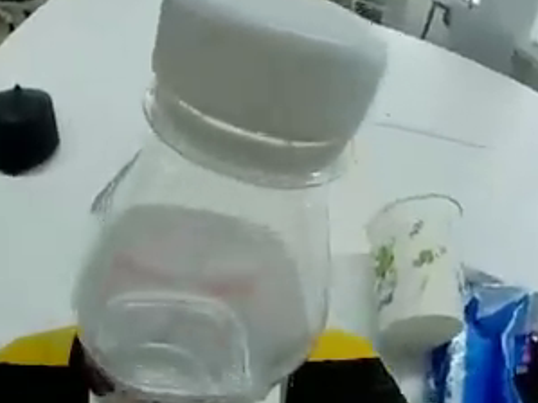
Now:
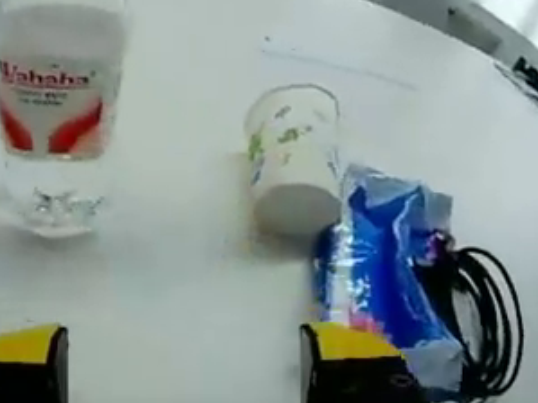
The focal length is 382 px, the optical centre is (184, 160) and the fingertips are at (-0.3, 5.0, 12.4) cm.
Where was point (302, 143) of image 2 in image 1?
[437, 266]
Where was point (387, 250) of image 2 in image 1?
[494, 364]
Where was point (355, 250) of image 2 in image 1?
[466, 364]
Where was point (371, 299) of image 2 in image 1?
out of view
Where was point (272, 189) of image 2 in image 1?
[408, 318]
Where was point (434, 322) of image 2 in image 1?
out of view
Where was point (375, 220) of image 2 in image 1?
[483, 330]
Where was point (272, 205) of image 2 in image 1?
[402, 327]
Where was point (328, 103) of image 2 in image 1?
[454, 211]
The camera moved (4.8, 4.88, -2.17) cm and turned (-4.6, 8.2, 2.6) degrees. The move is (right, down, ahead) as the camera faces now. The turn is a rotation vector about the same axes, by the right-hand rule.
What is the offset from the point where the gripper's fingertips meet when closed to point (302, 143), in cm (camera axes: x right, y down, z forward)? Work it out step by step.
In image 1: (437, 266)
Lens distortion: too large to triangulate
Depth by eye ≈ 21.7 cm
Right of the camera ≈ 7.0 cm
Down from the camera ≈ -1.0 cm
Offset = (right, down, depth) - fingertips = (7.0, -1.0, 21.7) - (-0.3, 5.0, 12.4) = (7.3, -6.0, 9.3) cm
Between the fingers? no
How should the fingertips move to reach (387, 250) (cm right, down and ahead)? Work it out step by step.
In image 1: (494, 364)
Lens distortion: too large to triangulate
Depth by eye ≈ 20.6 cm
Right of the camera ≈ 12.5 cm
Down from the camera ≈ 5.6 cm
Offset = (right, down, depth) - fingertips = (12.5, 5.6, 20.6) - (-0.3, 5.0, 12.4) = (12.8, 0.6, 8.2) cm
Between the fingers? no
